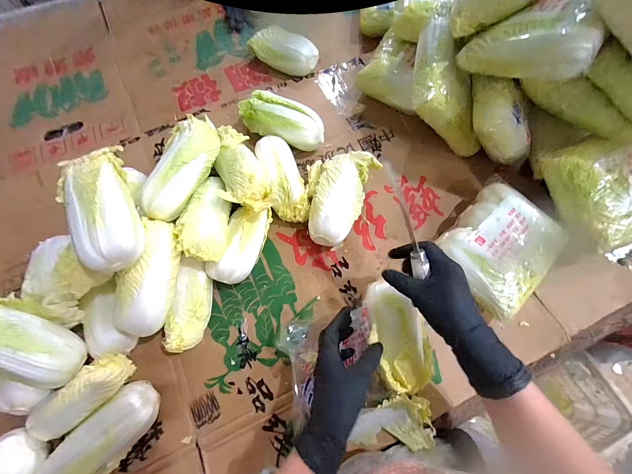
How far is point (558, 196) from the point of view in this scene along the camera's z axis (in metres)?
0.45

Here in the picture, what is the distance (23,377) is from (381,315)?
45.1 centimetres

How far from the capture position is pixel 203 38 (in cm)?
68.1

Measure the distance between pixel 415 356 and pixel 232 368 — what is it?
26.2cm

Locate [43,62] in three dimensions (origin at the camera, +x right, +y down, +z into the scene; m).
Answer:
(-0.612, -0.391, 0.644)

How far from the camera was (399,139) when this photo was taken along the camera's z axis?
1.860 ft

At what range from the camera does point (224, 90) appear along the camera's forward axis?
0.63 metres

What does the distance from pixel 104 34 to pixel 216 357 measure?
0.79 meters

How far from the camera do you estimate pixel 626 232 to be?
0.42 metres

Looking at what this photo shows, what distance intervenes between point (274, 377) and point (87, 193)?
0.34 meters

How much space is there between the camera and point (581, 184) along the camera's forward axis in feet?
1.38

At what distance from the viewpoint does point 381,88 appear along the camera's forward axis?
568 mm

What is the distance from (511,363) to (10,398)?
0.60m

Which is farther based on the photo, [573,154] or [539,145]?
[539,145]

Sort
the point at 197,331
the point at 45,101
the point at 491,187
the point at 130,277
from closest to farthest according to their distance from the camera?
the point at 130,277
the point at 197,331
the point at 491,187
the point at 45,101

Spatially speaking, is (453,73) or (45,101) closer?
(453,73)

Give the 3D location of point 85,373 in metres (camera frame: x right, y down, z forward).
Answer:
(-0.290, 0.172, 0.361)

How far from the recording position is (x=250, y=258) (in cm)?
44.7

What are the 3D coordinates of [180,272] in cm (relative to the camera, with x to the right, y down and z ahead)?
(-19.7, 5.2, 41.7)

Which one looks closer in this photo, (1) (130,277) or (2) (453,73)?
(1) (130,277)

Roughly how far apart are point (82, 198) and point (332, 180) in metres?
0.32

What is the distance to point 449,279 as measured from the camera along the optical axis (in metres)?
0.31

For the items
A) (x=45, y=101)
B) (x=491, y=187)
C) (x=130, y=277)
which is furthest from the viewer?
(x=45, y=101)
